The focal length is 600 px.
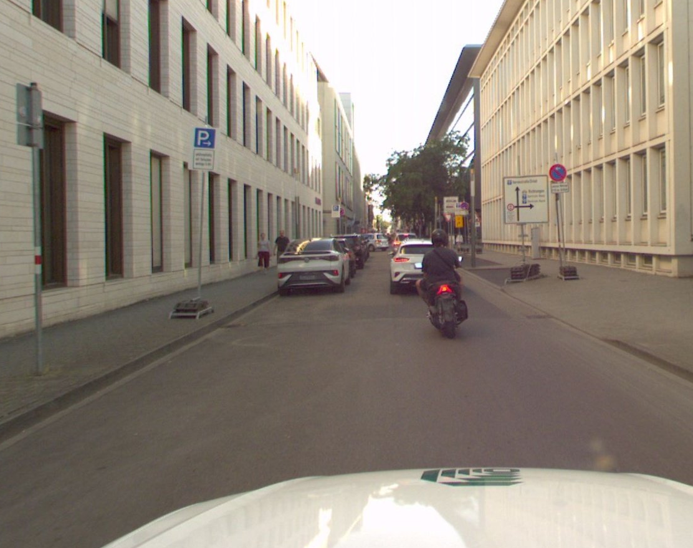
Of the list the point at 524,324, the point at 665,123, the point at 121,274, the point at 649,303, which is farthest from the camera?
the point at 665,123

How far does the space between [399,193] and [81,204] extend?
52671mm

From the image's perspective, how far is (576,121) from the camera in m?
24.6

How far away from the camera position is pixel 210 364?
853 centimetres

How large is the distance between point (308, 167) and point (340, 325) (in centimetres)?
3533

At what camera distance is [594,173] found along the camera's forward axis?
72.9 ft

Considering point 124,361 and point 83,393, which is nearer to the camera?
point 83,393

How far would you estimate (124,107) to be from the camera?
14282 millimetres

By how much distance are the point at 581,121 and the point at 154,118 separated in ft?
53.4

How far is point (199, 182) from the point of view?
19.5 metres

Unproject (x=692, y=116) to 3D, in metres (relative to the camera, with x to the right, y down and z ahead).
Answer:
(9.79, -4.40, 15.37)

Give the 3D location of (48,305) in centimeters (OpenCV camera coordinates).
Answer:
(-482, 48, 1141)

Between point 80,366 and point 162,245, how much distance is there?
923 cm

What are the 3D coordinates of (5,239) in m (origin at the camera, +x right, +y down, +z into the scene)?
(-4.94, -0.55, 10.23)

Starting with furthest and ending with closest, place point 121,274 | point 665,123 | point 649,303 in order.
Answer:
point 665,123
point 121,274
point 649,303

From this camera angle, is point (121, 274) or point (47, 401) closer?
point (47, 401)

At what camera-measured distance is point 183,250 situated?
59.5 feet

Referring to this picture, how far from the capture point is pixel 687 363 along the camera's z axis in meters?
6.38

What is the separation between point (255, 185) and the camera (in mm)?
27273

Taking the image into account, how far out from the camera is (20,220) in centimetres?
1058

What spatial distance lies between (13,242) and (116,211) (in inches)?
169

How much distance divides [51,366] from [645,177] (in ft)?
56.3
